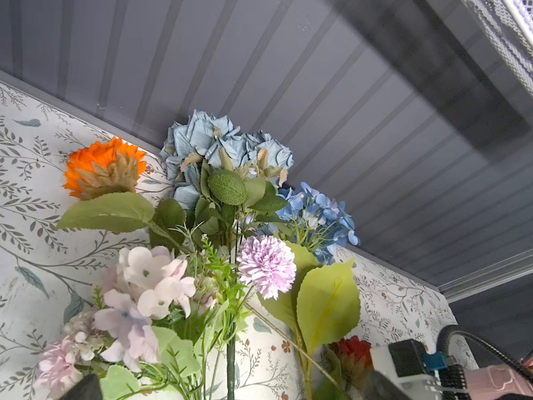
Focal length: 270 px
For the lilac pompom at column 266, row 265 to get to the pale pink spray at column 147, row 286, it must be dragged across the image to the left.
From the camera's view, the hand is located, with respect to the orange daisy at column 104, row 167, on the right.
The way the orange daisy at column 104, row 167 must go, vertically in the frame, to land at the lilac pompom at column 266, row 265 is down.
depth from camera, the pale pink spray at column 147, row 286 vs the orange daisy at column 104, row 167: closer
